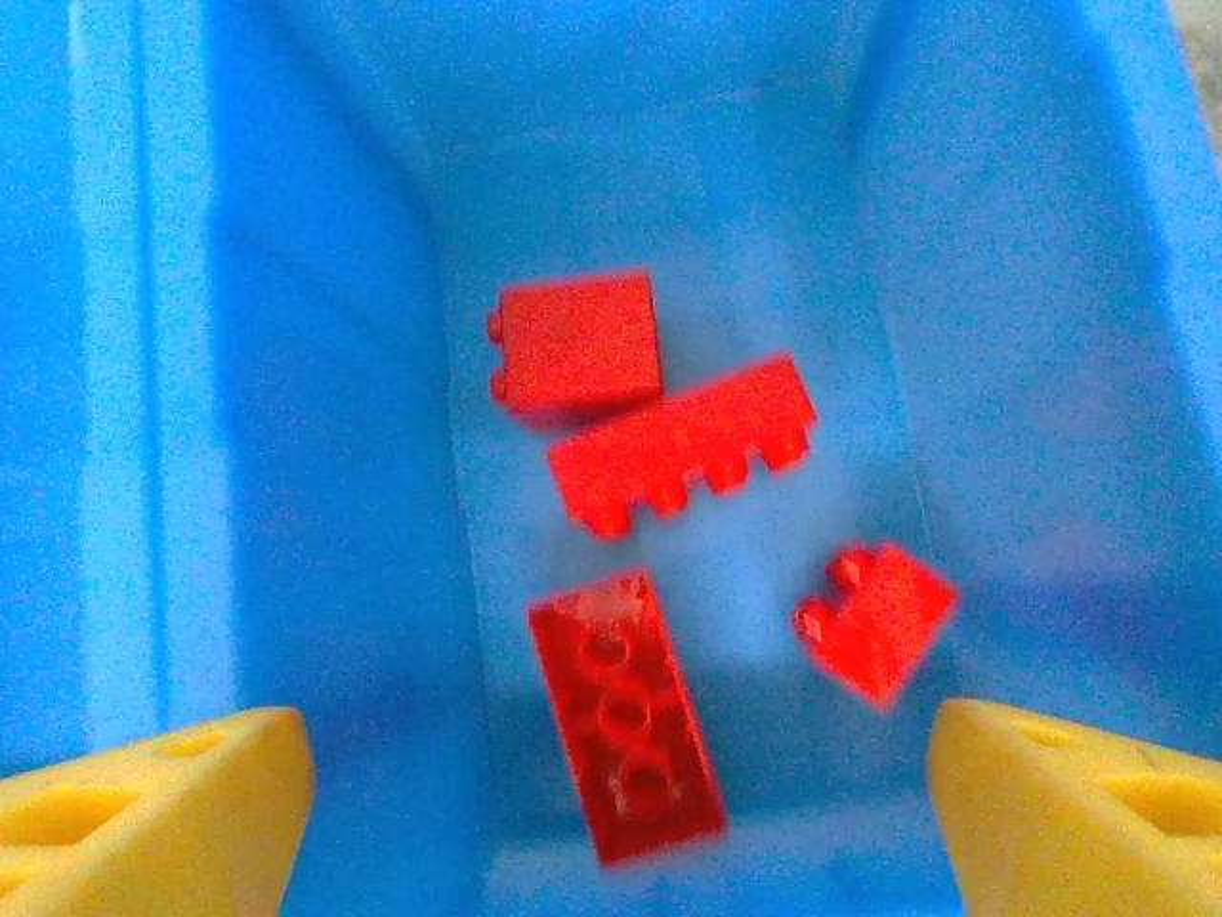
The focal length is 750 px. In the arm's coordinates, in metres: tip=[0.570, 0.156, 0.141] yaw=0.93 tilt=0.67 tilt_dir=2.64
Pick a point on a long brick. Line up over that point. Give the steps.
Long brick: at (625, 717)
Where the gripper would land: (660, 686)
Error right in the picture ≈ -0.008 m
Error up in the picture ≈ -0.007 m
Picture right, in the arm's axes = (cos(yaw), sin(yaw)) = (cos(0.93), sin(0.93)) = (0.598, 0.802)
Picture up, in the arm's axes = (-sin(yaw), cos(yaw)) = (-0.802, 0.598)
Move = error right · picture right + error up · picture up = -0.008 · (0.598, 0.802) + (-0.007) · (-0.802, 0.598) = (0.001, -0.011) m
New position = tip + move = (0.570, 0.156) + (0.001, -0.011) = (0.571, 0.145) m
Length of the move = √(0.001² + (-0.011)²) = 0.011 m
Lined up to begin with (within 0.02 m)? 0.011 < 0.02, so yes
